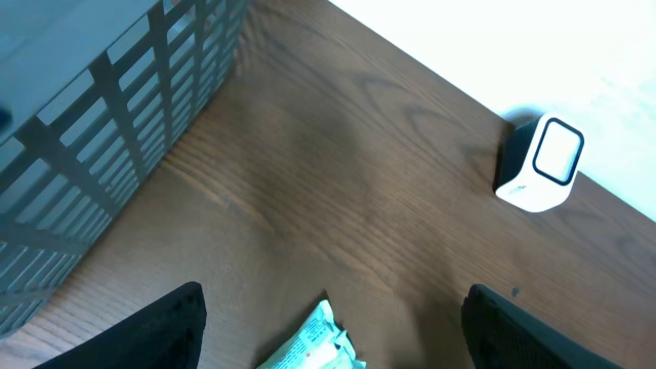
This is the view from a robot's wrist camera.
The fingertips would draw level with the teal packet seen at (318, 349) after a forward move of 154 mm.
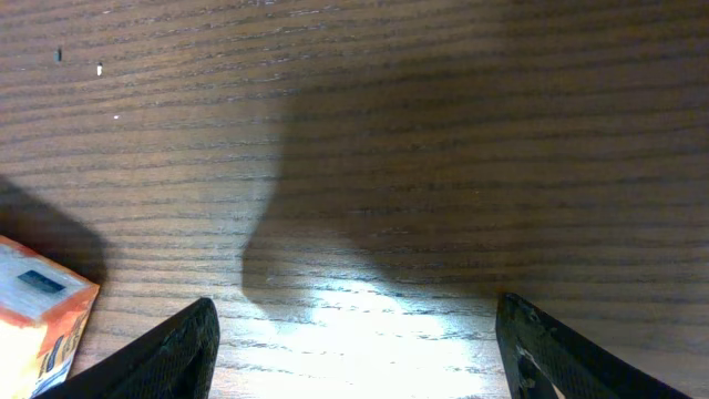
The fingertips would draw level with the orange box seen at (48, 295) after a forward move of 9 mm.
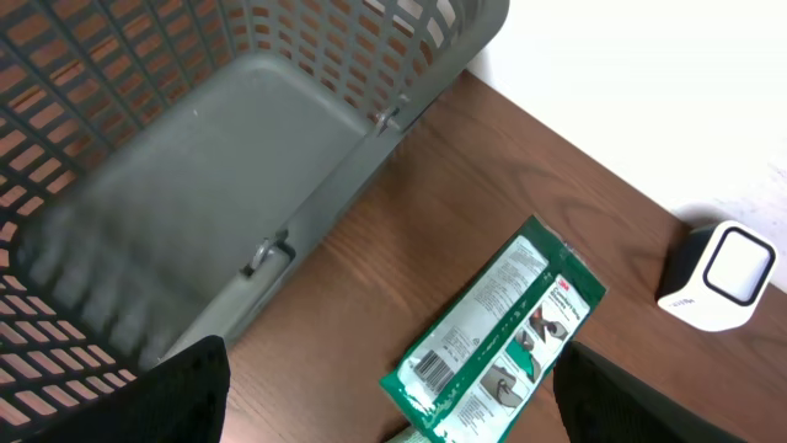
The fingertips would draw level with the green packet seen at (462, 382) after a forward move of 235 mm.
